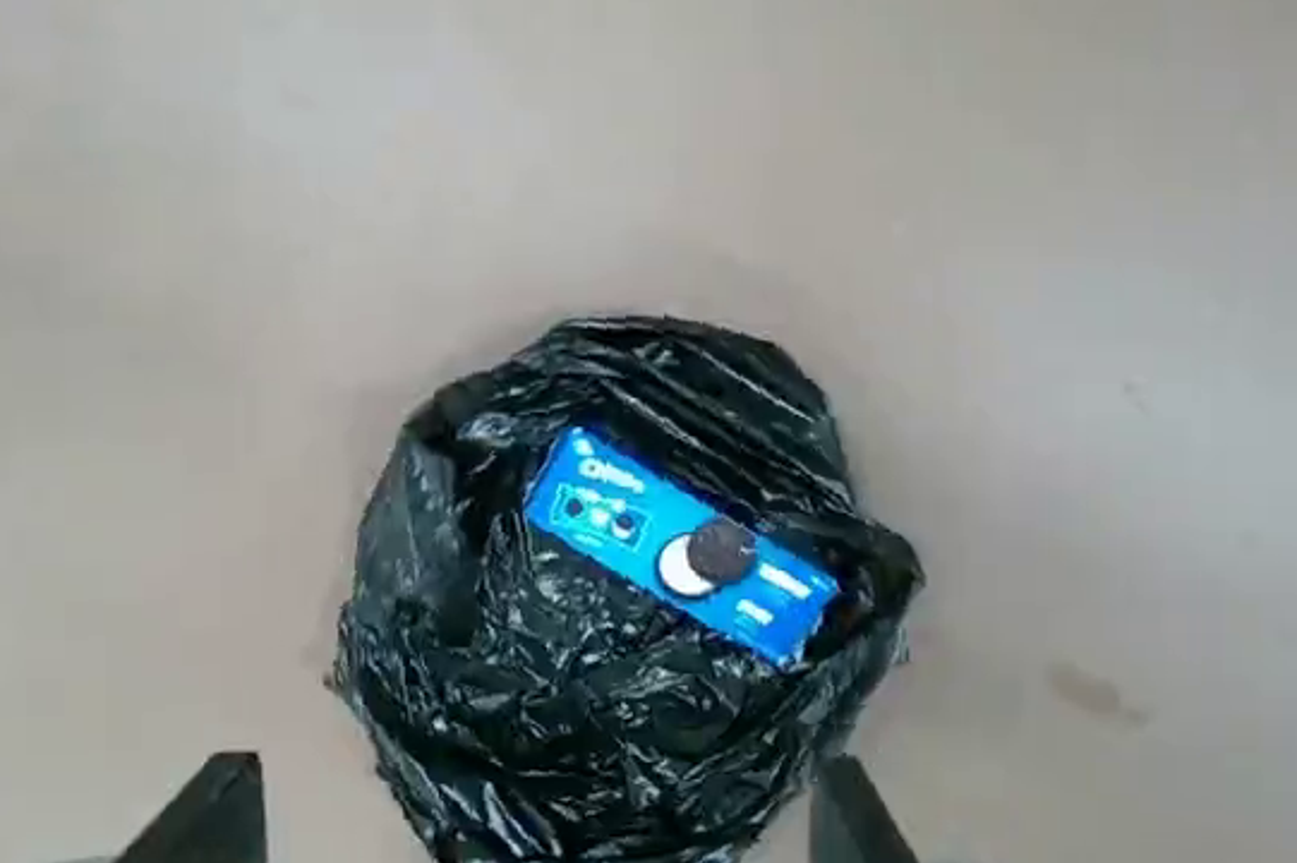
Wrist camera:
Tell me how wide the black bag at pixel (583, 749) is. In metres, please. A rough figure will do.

0.33

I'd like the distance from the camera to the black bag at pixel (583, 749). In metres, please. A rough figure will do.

0.61

